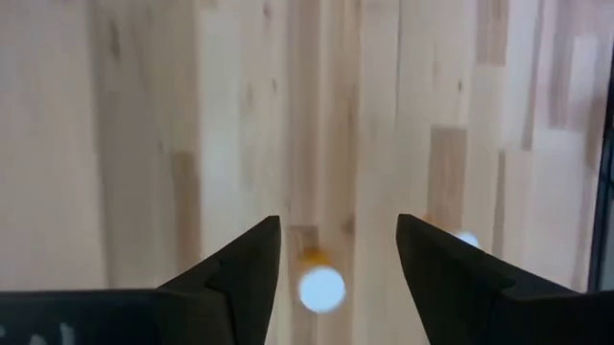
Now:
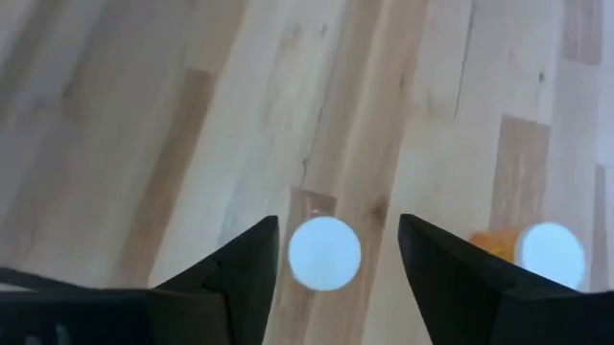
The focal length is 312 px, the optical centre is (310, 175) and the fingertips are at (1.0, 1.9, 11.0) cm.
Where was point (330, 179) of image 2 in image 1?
[309, 211]
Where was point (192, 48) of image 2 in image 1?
[167, 132]
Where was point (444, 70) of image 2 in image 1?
[382, 97]
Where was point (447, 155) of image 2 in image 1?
[392, 171]
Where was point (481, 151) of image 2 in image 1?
[417, 162]
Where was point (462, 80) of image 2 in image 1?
[397, 102]
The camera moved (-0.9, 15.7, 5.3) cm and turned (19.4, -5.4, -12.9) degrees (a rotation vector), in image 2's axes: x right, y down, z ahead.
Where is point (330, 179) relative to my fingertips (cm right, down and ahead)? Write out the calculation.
Match in image 1: (309, 211)
Lens distortion: small
Corrected for the turn = (309, 211) rotated by (-19.4, 5.4, 12.9) degrees = (318, 329)
Disparity in y = 329 − 179 = 150 px
Pixels from centre = 329 − 175 = 154 px
Depth = (focal length × move down − pixels from centre × move ahead) ÷ disparity = (312 × 15.7 − 154 × 5.3) ÷ 150 = (4898.4 − 816.2) ÷ 150 = 4082.2 ÷ 150 = 27.2 cm
Right of the camera = (x − centre x) × depth ÷ focal length = (330 − 310) × 27.2 ÷ 312 = 1.7 cm
Down from the camera = (y − centre y) × depth ÷ focal length = (179 − 175) × 27.2 ÷ 312 = 0.3 cm
From the fingertips = (right, down, depth) − fingertips = (1.7, 0.3, 27.2) − (1.0, 1.9, 11.0) = (0.7, -1.6, 16.2) cm
Would the fingertips close on that exact spot? no
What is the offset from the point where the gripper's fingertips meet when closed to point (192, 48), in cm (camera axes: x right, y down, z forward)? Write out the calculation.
Match in image 1: (167, 132)
Lens distortion: small
Corrected for the turn = (167, 132) rotated by (-19.4, 5.4, 12.9) degrees = (203, 211)
Disparity in y = 211 − 48 = 163 px
Pixels from centre = 211 − 175 = 36 px
Depth = (focal length × move down − pixels from centre × move ahead) ÷ disparity = (312 × 15.7 − 36 × 5.3) ÷ 163 = (4898.4 − 190.8) ÷ 163 = 4707.6 ÷ 163 = 28.9 cm
Right of the camera ≈ -11.0 cm
Down from the camera ≈ -11.9 cm
From the fingertips = (right, down, depth) − fingertips = (-11.0, -11.9, 28.9) − (1.0, 1.9, 11.0) = (-12.0, -13.8, 17.9) cm
Would the fingertips close on that exact spot? no
